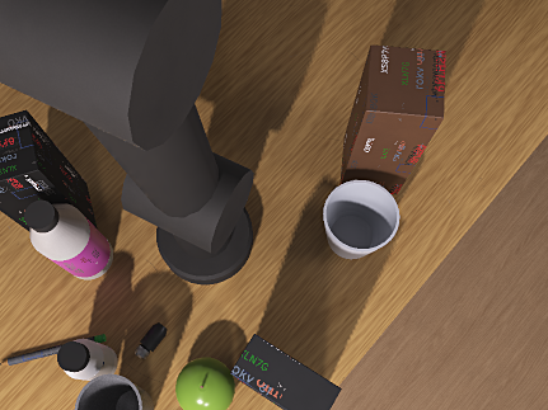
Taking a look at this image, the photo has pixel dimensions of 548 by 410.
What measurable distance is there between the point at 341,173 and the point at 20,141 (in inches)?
15.12

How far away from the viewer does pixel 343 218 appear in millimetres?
724

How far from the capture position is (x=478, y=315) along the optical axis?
145.1cm

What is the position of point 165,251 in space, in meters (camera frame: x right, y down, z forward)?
(-0.128, 0.056, 0.676)

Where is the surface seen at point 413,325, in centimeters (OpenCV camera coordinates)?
(34.3, 29.8, 144.1)

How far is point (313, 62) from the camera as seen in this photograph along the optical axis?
0.802m

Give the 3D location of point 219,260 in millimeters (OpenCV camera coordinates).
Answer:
(-64, 66, 673)

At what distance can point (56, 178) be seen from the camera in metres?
0.590

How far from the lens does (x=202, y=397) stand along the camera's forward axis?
0.599 metres

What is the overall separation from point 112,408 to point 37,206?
24.8cm

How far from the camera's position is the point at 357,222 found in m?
0.723

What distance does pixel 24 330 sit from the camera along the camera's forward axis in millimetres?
677

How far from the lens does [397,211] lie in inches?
25.32

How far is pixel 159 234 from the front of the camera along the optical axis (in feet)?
2.241
